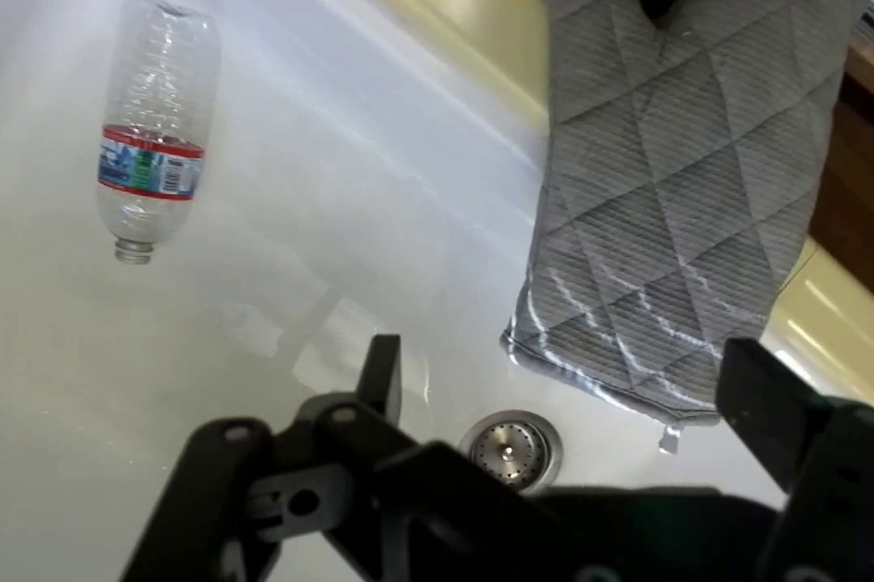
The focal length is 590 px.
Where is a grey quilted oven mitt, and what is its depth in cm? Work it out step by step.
Location: (667, 177)
Endpoints: (540, 195), (807, 230)
Size in the image = sqrt((807 - 540)**2 + (230 - 195)**2) = 269 px
Physical size ~ 15.4 cm
Distance from the camera = focal length * physical size / size in the image = 590 * 15.4 / 269 = 33.8 cm
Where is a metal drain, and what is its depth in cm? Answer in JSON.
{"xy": [511, 452], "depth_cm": 61.5}
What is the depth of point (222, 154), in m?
0.50
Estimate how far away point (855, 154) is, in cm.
118.8
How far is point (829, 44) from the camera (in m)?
0.32
